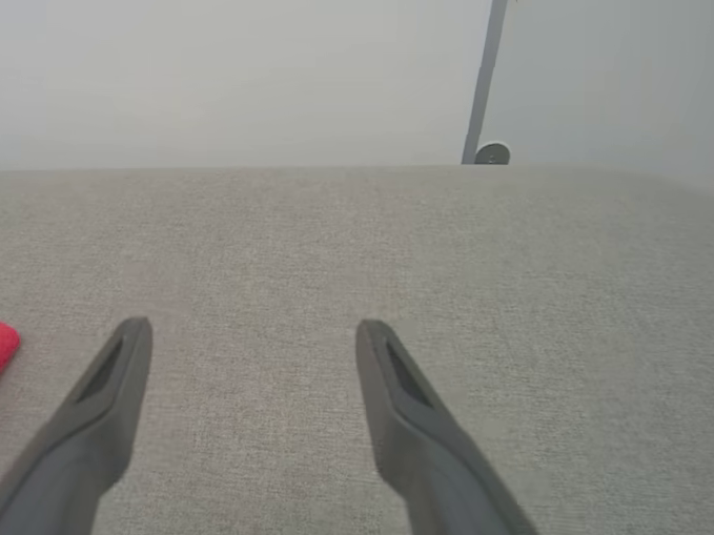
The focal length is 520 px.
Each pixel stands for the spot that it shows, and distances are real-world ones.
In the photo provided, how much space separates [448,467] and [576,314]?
0.274 metres

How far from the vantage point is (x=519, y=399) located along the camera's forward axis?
0.276 meters

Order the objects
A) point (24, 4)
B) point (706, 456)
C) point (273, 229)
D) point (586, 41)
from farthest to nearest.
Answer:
point (586, 41)
point (24, 4)
point (273, 229)
point (706, 456)

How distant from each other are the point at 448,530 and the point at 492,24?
2.127 ft

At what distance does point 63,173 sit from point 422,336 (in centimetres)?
34.8

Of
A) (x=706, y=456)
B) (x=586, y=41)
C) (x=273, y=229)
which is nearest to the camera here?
(x=706, y=456)

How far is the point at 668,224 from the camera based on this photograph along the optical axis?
42.3 centimetres

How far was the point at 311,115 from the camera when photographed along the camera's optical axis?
0.634 metres

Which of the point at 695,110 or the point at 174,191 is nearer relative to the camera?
the point at 174,191

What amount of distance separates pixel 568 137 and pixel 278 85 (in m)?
0.425

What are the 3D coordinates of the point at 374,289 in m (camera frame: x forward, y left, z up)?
(0.325, -0.010, -0.013)

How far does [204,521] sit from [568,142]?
2.420 feet

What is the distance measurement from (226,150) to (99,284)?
379mm

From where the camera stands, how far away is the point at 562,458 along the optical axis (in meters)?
0.255

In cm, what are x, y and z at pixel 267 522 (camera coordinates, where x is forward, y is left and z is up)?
(21.7, 3.7, -10.6)

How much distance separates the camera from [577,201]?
0.436m

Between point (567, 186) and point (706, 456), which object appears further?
point (567, 186)

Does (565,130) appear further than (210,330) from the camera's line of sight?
Yes

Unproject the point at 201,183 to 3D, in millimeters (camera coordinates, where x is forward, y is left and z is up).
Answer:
(421, 131, 71)

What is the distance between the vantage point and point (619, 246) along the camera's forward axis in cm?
38.9

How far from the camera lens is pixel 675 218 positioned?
0.433 meters

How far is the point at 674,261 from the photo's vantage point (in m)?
0.383

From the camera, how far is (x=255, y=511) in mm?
220
